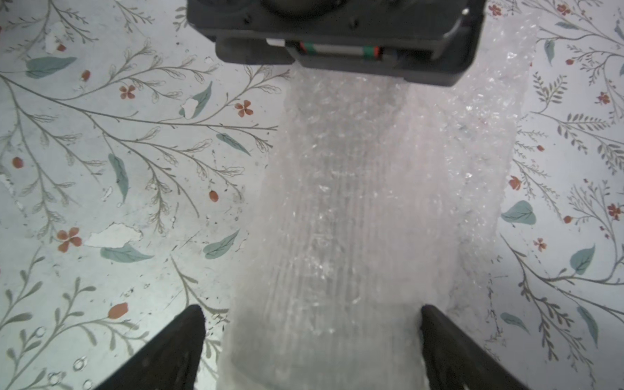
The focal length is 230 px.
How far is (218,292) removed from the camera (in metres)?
0.156

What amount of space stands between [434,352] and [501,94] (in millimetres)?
243

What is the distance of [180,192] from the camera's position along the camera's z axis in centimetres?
16.6

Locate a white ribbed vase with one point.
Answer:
[327,242]

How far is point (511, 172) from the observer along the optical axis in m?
0.206

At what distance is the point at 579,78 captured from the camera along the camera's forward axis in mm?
241

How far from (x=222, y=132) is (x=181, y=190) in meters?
0.050

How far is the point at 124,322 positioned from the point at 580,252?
345 mm

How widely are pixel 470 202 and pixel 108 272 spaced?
26.7cm

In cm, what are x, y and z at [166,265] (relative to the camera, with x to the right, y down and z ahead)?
(-9.6, 4.3, 15.5)

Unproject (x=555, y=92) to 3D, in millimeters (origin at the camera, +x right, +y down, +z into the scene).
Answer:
(247, -97, 233)

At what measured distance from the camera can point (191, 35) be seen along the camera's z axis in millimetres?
195

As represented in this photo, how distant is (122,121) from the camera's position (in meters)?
0.172

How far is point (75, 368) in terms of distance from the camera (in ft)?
0.453

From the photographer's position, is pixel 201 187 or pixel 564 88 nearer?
pixel 201 187

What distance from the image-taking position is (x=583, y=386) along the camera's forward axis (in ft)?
0.571

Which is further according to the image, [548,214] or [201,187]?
[548,214]

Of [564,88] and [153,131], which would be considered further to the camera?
[564,88]
